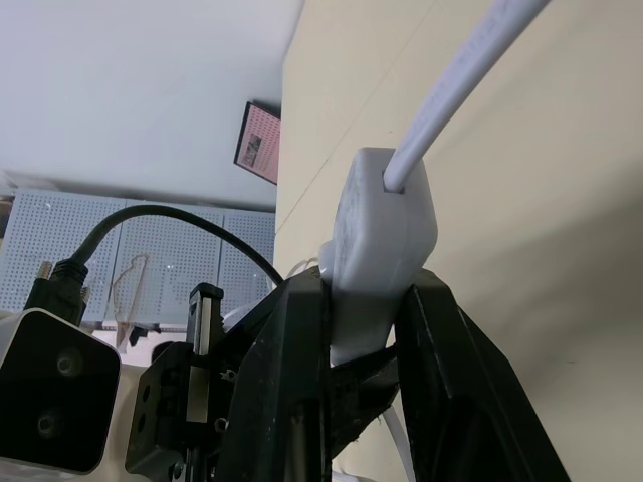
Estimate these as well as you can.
true distance the spot at pixel (165, 418) to the spot at pixel (371, 408) (inches) ... 2.7
true distance the spot at pixel (371, 316) to the spot at pixel (27, 311) (inches) ... 4.3
true distance the spot at pixel (416, 40) to the spot at pixel (412, 238) (inches) ... 11.5
farther from camera (the spot at pixel (371, 408) vs the spot at pixel (416, 40)) ... spot at pixel (416, 40)
the spot at pixel (412, 238) z-depth (inches) ... 2.7
camera depth of the spot at pixel (165, 418) (inches) ... 5.1
depth of the spot at pixel (27, 311) (inches) ... 4.8
the spot at pixel (385, 259) depth estimate (inches) ... 2.8
